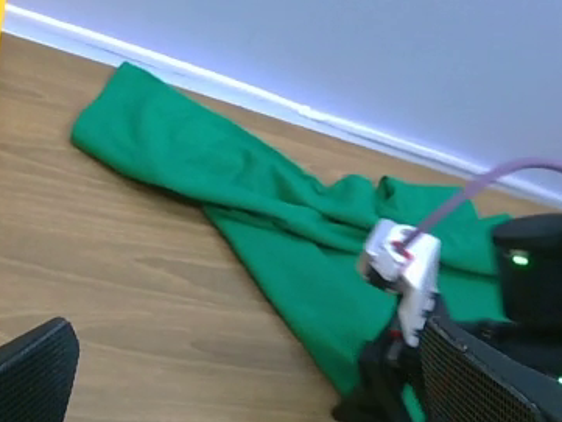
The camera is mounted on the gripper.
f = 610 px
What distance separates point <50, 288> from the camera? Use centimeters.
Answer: 47.0 cm
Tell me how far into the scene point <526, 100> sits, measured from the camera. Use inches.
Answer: 32.1 in
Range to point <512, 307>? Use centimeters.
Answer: 39.8 cm
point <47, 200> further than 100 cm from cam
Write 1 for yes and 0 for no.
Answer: 0
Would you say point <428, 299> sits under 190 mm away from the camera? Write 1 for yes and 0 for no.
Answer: 0
